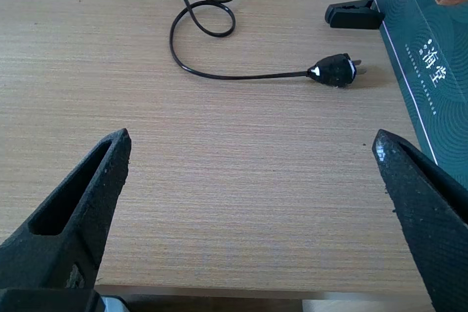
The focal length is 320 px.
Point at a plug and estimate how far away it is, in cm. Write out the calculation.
Pixel: (334, 70)
Endpoints: (328, 57), (343, 87)
Span in the image = √((343 − 328)² + (87 − 57)²) = 34 px
True span ≈ 3.7 cm
Distance = focal length × true span / span in the image = 320 × 3.7 / 34 = 34.8 cm
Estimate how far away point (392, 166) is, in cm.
10.6
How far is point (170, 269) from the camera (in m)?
0.250
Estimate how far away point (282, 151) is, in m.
0.310
